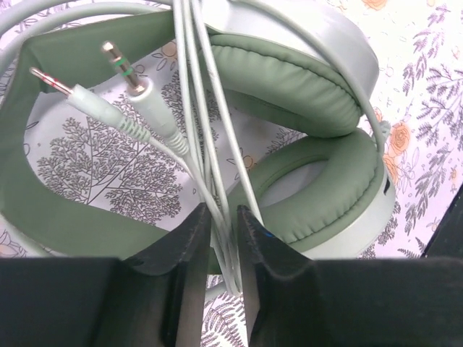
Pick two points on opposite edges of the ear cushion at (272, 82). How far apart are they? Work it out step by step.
True size ≈ 7.3 cm
Edges: (216, 64), (361, 112)
Size in the image = √((361 − 216)² + (112 − 64)²) = 153 px
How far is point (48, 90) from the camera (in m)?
0.15
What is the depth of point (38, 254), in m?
0.17
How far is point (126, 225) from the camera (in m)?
0.18
